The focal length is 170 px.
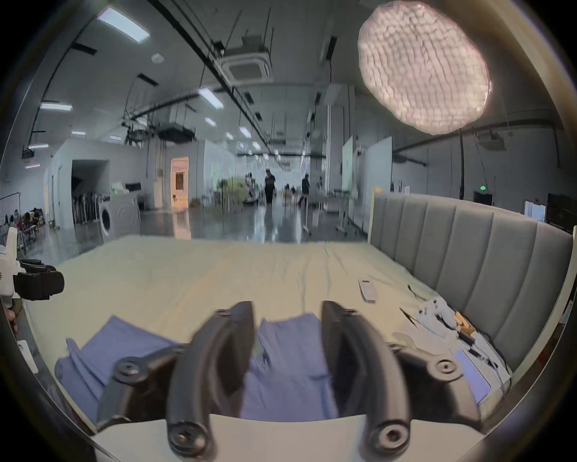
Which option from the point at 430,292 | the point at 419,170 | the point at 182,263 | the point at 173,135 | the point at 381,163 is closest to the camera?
the point at 430,292

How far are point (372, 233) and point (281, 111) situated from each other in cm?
752.6

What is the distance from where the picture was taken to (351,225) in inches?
159.25

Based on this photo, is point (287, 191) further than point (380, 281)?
Yes

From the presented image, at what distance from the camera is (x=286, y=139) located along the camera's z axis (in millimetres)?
7048

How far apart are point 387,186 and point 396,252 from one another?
2057 millimetres

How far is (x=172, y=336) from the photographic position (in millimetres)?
301

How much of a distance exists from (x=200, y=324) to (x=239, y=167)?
763.0 centimetres

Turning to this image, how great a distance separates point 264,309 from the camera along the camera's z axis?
0.457m

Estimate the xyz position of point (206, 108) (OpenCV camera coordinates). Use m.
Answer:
(-3.371, -5.009, 5.242)

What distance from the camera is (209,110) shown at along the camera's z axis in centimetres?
541.9

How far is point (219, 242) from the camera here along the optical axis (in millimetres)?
1027

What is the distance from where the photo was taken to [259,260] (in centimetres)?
79.3

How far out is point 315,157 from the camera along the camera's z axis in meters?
6.712

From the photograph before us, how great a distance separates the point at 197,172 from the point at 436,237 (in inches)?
300.34

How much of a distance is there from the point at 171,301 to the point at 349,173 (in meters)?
4.024

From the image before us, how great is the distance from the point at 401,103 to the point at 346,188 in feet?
10.638

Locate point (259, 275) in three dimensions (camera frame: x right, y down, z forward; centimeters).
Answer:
(-11.6, 17.5, 65.1)

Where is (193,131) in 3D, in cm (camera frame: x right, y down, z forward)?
(-406.4, -426.7, 578.7)

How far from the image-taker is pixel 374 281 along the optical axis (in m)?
0.604

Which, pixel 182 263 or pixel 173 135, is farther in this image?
pixel 173 135

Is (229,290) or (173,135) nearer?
(229,290)

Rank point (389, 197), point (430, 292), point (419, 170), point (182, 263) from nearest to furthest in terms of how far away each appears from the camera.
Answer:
point (430, 292) → point (182, 263) → point (389, 197) → point (419, 170)
